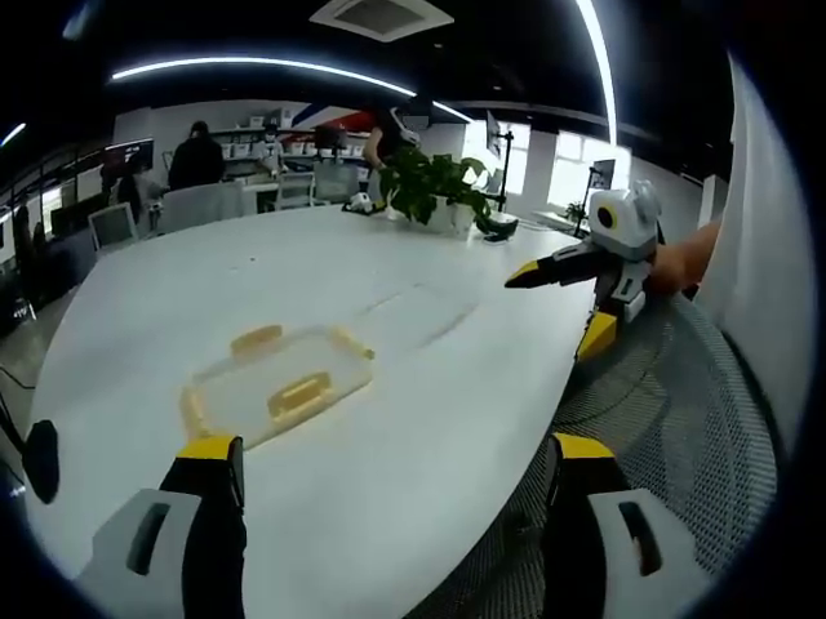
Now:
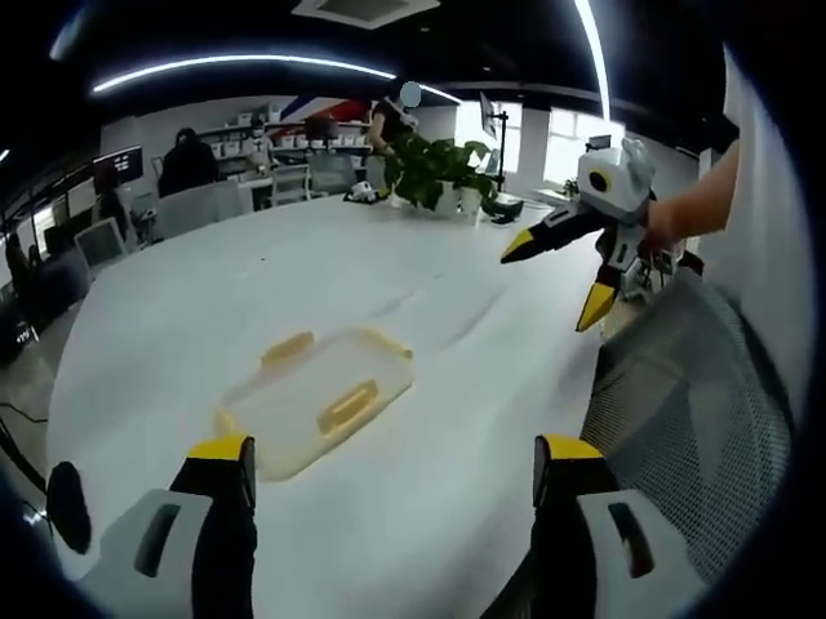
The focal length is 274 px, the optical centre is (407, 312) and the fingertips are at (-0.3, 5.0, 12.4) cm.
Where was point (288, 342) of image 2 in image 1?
[256, 332]
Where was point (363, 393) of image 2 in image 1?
[313, 383]
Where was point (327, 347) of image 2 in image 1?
[295, 341]
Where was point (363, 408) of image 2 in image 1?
[314, 397]
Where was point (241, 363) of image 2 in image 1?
[217, 350]
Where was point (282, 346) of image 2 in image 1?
[250, 335]
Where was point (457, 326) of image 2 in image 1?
[427, 333]
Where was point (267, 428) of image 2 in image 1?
[223, 406]
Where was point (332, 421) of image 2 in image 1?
[281, 405]
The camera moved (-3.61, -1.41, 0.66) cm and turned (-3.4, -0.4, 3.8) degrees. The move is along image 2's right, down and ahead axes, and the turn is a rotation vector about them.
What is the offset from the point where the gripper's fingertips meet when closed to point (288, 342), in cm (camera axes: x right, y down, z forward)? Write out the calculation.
Same point in image 1: (256, 332)
Lens distortion: too large to triangulate
Depth ≈ 24.5 cm
Right of the camera ≈ -11.4 cm
Down from the camera ≈ 2.9 cm
Offset = (right, down, depth) − fingertips = (-11.4, 2.9, 24.5) − (-0.3, 5.0, 12.4) = (-11.1, -2.1, 12.1) cm
Between the fingers? no
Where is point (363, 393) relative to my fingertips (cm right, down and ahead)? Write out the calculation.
Same point in image 1: (313, 383)
Lens distortion: too large to triangulate
Depth ≈ 20.6 cm
Right of the camera ≈ -3.4 cm
Down from the camera ≈ 6.4 cm
Offset = (right, down, depth) − fingertips = (-3.4, 6.4, 20.6) − (-0.3, 5.0, 12.4) = (-3.1, 1.4, 8.2) cm
Between the fingers? no
